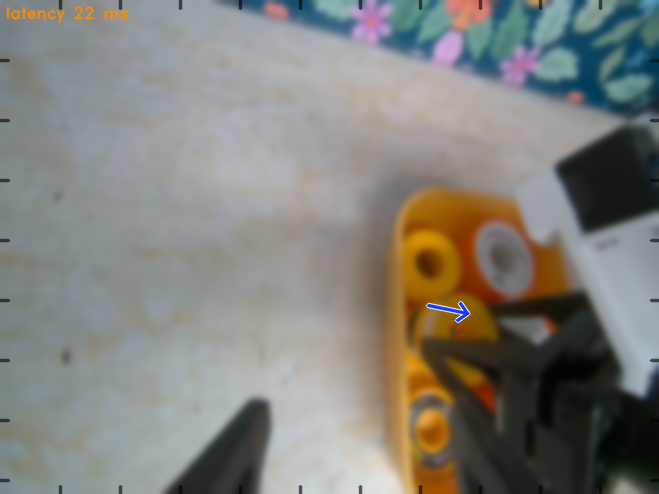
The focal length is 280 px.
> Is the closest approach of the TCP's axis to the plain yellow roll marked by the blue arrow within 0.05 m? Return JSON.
{"estimate": false}
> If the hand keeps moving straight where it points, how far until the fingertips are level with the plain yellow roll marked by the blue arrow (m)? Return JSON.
{"estimate_m": 0.097}
